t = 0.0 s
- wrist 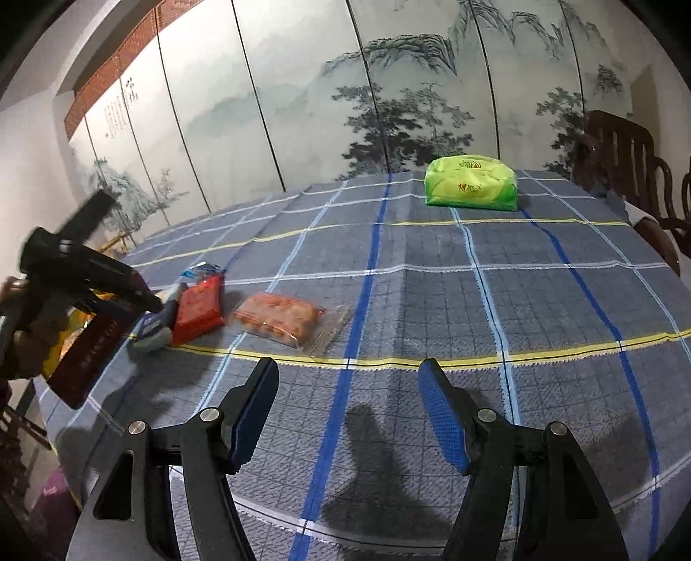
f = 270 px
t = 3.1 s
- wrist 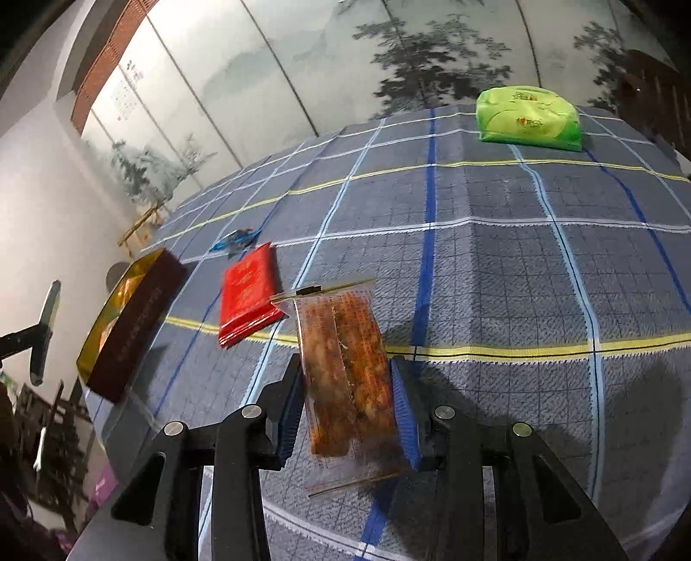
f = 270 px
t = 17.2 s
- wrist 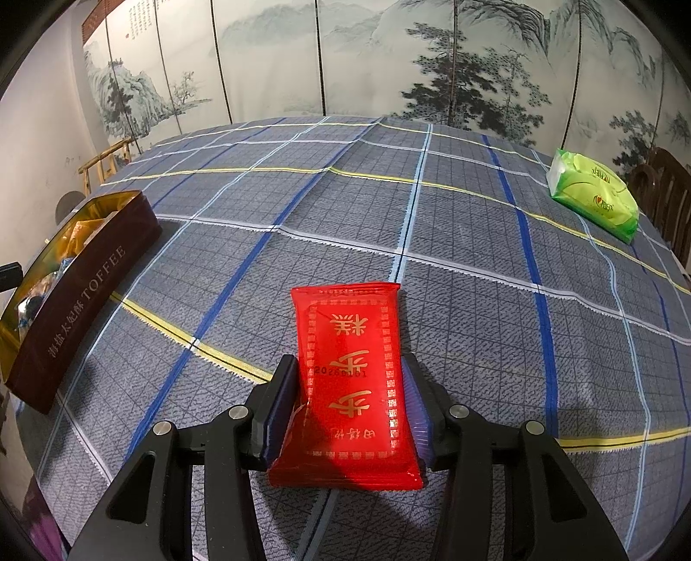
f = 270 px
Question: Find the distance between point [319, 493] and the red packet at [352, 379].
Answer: The segment joining point [319, 493] and the red packet at [352, 379] has a length of 5.5 centimetres.

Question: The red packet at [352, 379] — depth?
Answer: Measured from the camera, the red packet at [352, 379] is 11.3 centimetres away.

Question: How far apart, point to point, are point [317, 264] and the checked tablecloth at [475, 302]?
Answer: Point [317, 264] and the checked tablecloth at [475, 302] are 10.6 centimetres apart.

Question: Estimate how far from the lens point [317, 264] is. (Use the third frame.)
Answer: By my estimate, point [317, 264] is 17.7 centimetres from the camera.

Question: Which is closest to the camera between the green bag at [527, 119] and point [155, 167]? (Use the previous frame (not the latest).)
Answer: Between the green bag at [527, 119] and point [155, 167], the one closer to the camera is the green bag at [527, 119].

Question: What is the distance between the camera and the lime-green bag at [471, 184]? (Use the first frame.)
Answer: Measured from the camera, the lime-green bag at [471, 184] is 31.0 centimetres away.

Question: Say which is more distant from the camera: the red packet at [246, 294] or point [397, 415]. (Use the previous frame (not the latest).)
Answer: Of the red packet at [246, 294] and point [397, 415], the more distant from the viewpoint is the red packet at [246, 294].

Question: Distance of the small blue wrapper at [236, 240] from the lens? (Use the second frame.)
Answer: The camera depth at the small blue wrapper at [236, 240] is 29.6 centimetres.

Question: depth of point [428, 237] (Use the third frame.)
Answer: The z-distance from the camera to point [428, 237] is 18.9 centimetres.

